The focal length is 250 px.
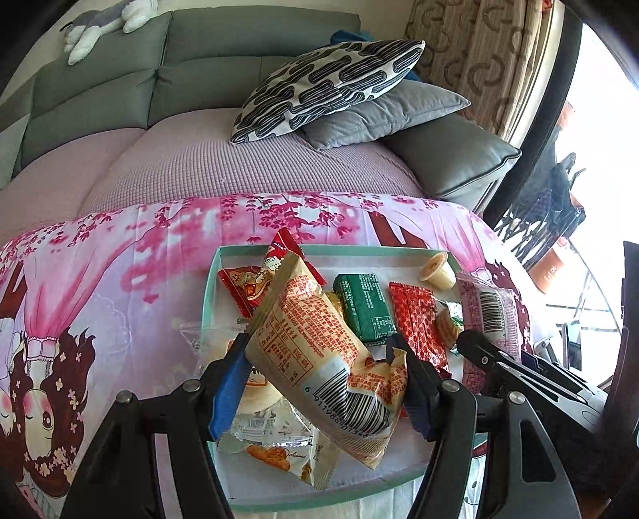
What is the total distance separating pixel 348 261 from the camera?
0.274 m

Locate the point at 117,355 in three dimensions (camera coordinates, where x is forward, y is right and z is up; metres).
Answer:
(0.161, -0.187, -0.075)

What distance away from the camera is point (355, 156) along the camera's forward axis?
0.462 meters

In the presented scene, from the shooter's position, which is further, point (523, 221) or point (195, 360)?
point (523, 221)

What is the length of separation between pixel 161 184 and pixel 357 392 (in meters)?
0.416

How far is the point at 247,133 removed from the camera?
0.405m

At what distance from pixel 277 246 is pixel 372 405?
17.0 centimetres

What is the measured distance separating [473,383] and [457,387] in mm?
94

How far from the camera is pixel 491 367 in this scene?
109mm

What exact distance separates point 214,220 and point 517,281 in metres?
0.495

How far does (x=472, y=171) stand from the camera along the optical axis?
17.03 inches

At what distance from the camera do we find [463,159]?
0.431 meters

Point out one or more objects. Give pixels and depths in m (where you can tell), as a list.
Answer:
- grey cushion (383, 116): 0.430 m
- pink cartoon cloth (100, 279)
- grey sofa (100, 95)
- green block packet (363, 307): 0.216 m
- teal-rimmed tray (211, 275): 0.209 m
- jelly cup (439, 272): 0.264 m

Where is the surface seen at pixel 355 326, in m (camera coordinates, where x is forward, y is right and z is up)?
(0.203, 0.031, -0.043)

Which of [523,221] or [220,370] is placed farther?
[523,221]

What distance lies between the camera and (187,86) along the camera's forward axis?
0.554 m

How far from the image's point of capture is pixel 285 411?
154 millimetres

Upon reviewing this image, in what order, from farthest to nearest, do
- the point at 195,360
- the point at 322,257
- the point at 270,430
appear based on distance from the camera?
the point at 322,257, the point at 195,360, the point at 270,430
